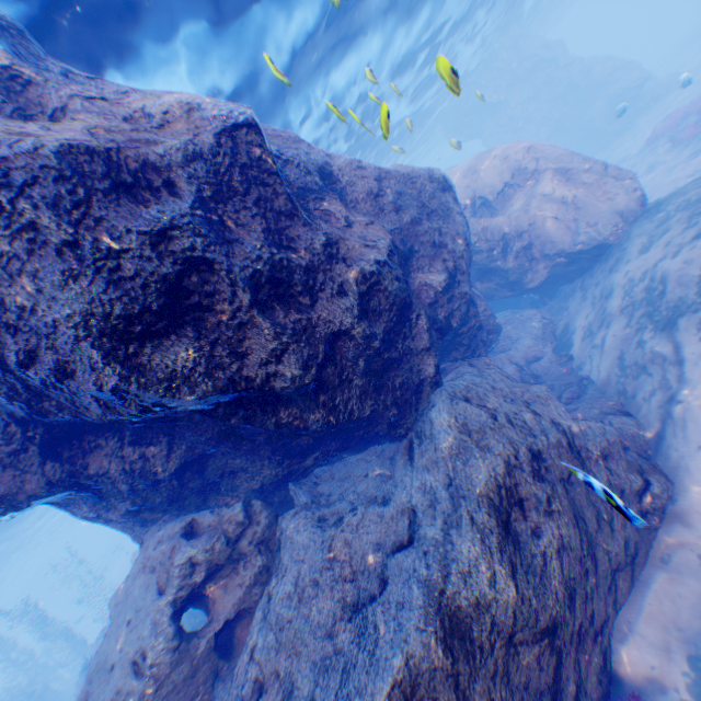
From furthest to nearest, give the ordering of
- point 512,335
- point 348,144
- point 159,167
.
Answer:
point 348,144, point 512,335, point 159,167

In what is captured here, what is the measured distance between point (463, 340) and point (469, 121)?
36.2 m

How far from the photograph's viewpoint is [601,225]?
33.6 feet

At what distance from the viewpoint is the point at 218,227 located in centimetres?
405

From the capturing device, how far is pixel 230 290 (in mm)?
3885

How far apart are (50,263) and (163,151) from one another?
175cm

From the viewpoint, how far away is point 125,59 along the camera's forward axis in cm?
731

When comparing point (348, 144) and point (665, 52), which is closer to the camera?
point (348, 144)

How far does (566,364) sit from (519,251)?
3.79 m

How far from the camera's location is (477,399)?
19.5 feet

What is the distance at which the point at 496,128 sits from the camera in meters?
33.1

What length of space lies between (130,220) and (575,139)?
3963cm

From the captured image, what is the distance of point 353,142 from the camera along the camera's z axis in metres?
22.0

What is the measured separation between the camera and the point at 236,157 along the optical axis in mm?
4336

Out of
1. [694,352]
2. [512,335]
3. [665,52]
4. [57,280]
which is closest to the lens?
[57,280]

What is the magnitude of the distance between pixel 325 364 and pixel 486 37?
116 ft

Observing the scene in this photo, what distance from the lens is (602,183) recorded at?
35.7ft

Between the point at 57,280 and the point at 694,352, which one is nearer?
the point at 57,280

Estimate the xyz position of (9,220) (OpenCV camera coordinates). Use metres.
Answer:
(-2.92, -1.11, 3.00)

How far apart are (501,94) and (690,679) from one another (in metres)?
39.9

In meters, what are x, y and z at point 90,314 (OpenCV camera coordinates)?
(-2.27, -0.31, 3.06)

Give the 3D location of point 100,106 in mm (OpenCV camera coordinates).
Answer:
(-3210, -3126, 4496)

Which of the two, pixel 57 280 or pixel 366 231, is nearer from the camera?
pixel 57 280
